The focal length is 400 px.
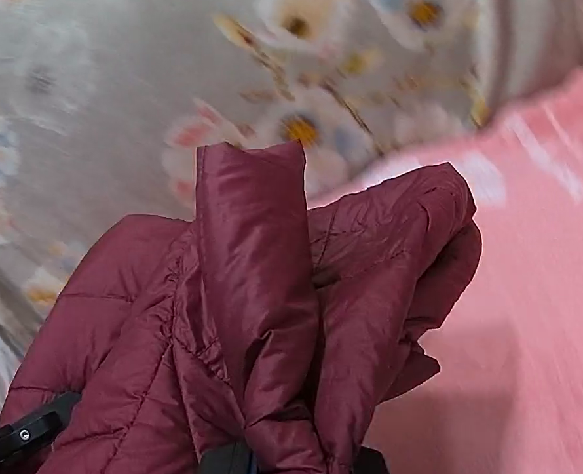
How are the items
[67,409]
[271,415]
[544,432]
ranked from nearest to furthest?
1. [271,415]
2. [67,409]
3. [544,432]

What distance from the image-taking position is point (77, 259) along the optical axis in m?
0.830

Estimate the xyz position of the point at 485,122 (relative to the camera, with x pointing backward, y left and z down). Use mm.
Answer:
(-634, -329, -210)

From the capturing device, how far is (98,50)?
0.588 meters

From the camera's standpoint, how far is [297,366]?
0.091 meters

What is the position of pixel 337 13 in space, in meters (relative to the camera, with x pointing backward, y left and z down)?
(-0.579, -0.070, -0.360)

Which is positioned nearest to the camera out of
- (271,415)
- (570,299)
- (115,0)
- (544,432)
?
(271,415)

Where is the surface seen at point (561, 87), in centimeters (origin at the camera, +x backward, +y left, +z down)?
(-55.5, -45.1, -28.1)

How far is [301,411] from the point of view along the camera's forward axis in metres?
0.087

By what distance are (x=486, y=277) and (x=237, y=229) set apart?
1.096 feet

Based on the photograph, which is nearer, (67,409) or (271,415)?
(271,415)

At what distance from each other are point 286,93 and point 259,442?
0.640 m

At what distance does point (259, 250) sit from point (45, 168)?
781 mm

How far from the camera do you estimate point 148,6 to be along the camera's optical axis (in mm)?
559

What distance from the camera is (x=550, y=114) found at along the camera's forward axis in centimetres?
54.4

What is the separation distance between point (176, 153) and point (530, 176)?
1.847 ft

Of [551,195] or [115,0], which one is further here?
[115,0]

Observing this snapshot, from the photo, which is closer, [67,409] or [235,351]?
[235,351]

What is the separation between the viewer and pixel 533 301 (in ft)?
1.001

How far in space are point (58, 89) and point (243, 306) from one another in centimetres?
72.1

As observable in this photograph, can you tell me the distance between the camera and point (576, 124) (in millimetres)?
504

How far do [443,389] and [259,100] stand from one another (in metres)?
0.538

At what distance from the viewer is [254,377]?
0.088 metres
